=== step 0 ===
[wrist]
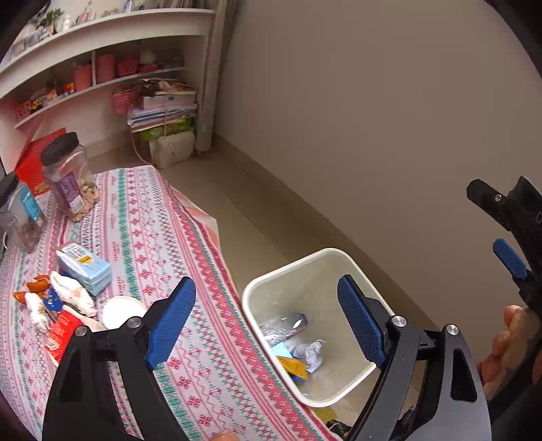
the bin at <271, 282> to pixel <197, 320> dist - 134 mm.
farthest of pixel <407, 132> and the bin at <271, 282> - Pixel <407, 132>.
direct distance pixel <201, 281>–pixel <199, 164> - 786 mm.
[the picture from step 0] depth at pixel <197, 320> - 252 mm.
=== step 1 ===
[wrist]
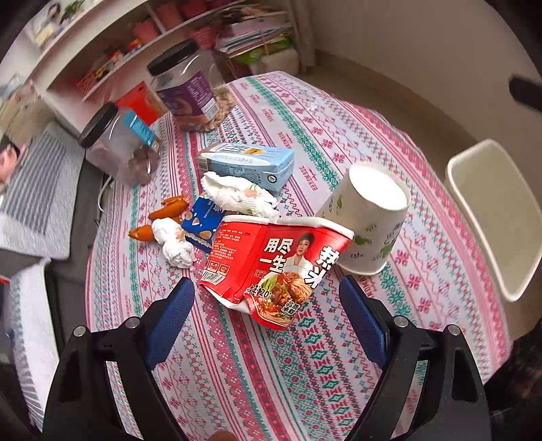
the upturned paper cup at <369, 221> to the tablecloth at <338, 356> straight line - 132 mm.
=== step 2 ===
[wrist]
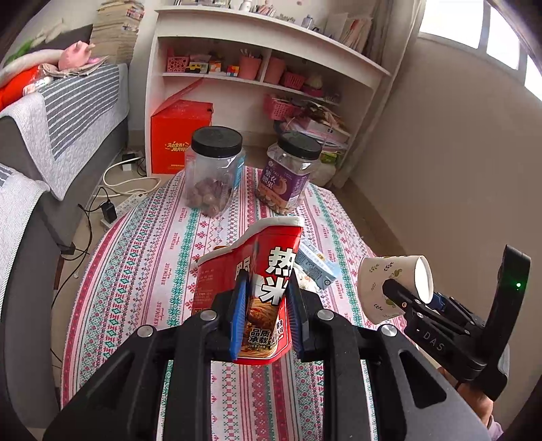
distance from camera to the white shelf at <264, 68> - 810 mm.
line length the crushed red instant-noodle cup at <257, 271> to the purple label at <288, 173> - 330 mm.
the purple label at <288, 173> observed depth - 404 mm.
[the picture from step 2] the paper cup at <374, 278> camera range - 206 mm.
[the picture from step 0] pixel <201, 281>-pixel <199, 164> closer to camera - Pixel <201, 281>.
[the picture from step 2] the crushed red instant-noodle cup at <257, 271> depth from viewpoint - 102 mm.
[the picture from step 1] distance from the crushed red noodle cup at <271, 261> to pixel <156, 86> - 333 mm.
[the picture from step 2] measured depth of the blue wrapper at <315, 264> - 343 mm.
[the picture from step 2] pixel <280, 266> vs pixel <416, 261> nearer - Pixel <280, 266>.
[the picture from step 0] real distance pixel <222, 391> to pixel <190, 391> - 40 mm.
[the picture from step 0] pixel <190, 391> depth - 183 mm.
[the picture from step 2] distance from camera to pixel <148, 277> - 288 mm.
